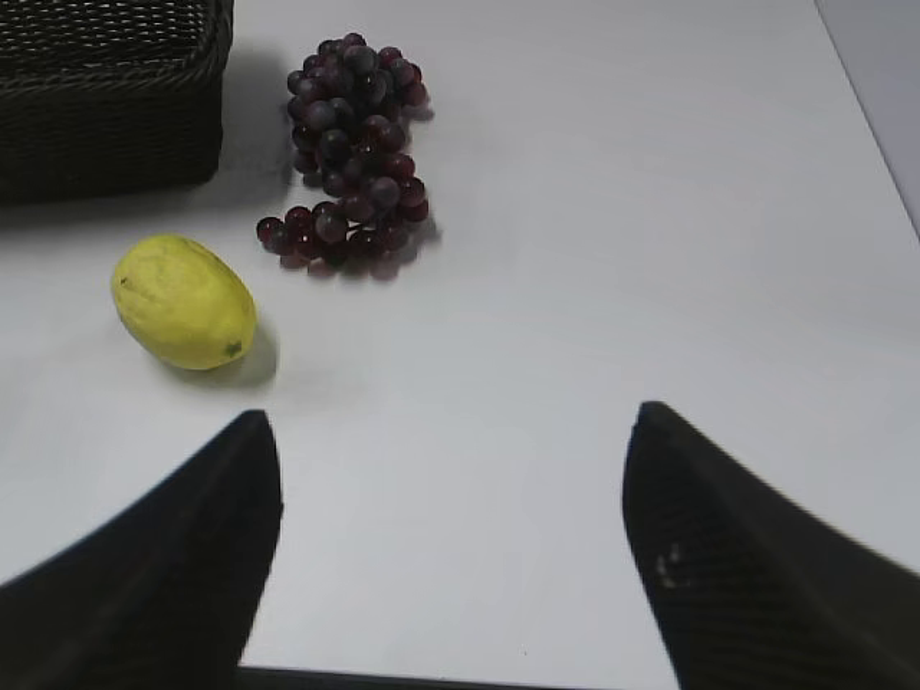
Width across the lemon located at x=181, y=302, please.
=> 82 mm
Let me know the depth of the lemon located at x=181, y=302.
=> 363 mm
